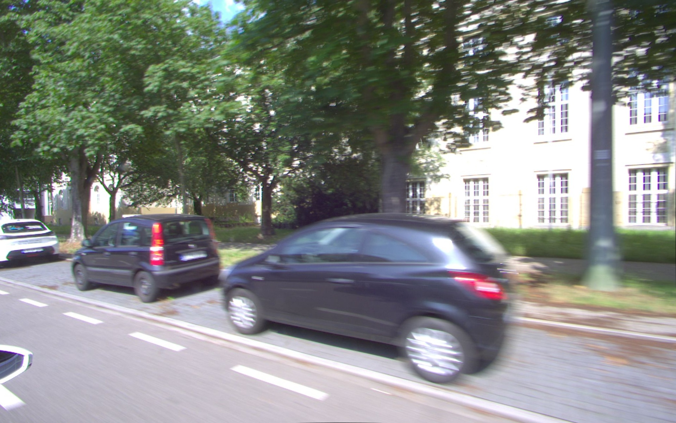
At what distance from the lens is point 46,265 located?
10897 mm

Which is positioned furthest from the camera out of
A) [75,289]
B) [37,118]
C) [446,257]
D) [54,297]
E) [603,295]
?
[37,118]

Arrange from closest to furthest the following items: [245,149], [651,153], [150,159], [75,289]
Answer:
[75,289], [245,149], [651,153], [150,159]

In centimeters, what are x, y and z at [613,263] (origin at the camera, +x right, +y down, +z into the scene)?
(454, 73, 571)

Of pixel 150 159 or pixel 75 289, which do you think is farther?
pixel 150 159

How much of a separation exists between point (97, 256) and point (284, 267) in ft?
16.7

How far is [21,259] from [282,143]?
1022 centimetres

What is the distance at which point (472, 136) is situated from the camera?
7.25 meters

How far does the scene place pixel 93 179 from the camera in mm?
16949

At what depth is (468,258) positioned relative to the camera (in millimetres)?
3171

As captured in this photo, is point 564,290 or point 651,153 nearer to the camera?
point 564,290

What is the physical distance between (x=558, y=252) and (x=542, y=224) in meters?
13.6

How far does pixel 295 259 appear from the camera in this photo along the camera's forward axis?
4431 mm

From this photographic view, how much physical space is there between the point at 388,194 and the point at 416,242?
4679 millimetres

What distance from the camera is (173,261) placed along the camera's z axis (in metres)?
6.24

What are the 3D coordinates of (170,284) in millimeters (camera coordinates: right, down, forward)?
(-2943, 1124, 6063)

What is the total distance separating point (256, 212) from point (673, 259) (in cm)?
3226

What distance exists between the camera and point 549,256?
9.45 m

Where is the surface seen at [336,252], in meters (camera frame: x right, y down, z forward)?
(-0.03, 0.51, 5.26)

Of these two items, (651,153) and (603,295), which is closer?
(603,295)

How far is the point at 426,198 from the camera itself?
81.5 ft

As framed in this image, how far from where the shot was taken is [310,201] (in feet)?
75.1

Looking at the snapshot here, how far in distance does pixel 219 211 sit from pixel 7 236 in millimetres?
28534
